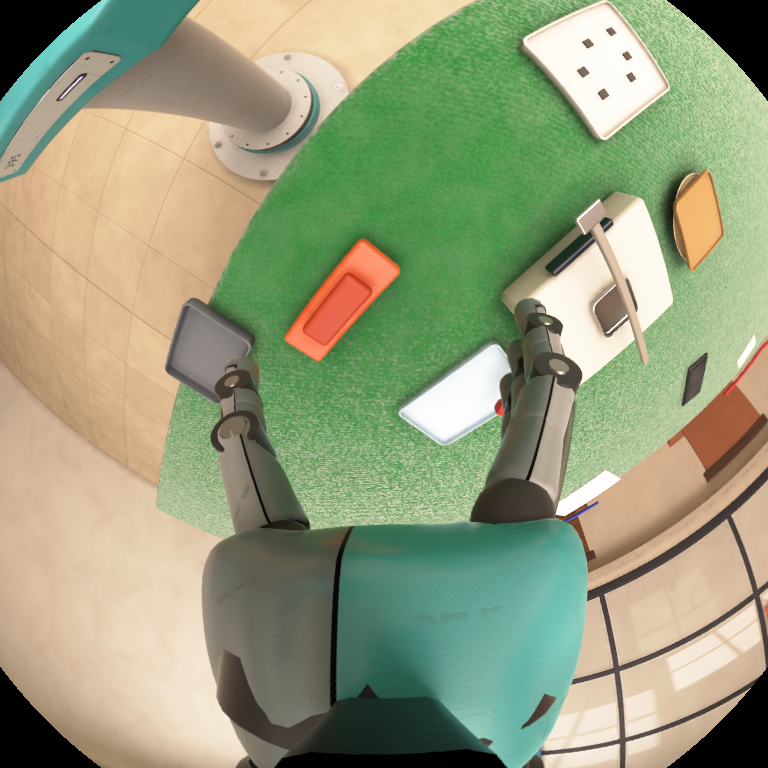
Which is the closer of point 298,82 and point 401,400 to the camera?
point 401,400

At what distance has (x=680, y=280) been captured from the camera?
0.244 meters

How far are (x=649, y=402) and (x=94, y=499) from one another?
362.2 centimetres

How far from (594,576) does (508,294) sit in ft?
8.380

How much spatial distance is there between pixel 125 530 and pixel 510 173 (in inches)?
130.34

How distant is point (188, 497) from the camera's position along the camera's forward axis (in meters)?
0.613

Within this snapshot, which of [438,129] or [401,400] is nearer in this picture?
[438,129]

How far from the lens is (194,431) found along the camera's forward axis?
0.429 m

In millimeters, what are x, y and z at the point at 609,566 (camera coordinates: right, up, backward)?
(1660, -1343, -1343)

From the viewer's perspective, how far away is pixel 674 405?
1.378ft

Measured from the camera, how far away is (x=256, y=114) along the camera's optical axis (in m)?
0.402

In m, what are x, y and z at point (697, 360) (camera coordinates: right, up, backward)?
(0.645, 0.048, -0.334)

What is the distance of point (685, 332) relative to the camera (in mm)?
300

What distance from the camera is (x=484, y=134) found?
17.9 centimetres

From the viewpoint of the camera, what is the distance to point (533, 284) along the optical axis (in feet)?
0.795

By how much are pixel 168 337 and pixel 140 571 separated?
7.483 ft

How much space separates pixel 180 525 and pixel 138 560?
2.020 ft

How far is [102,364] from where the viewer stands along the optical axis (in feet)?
3.912

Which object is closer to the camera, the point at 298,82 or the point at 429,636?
the point at 429,636

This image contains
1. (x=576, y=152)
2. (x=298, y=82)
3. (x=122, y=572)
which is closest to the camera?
(x=576, y=152)

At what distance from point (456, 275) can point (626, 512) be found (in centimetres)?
255.6

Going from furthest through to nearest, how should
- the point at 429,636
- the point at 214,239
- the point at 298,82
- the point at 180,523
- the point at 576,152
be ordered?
the point at 180,523, the point at 214,239, the point at 298,82, the point at 576,152, the point at 429,636

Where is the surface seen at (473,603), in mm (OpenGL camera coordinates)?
(10, -26, -26)
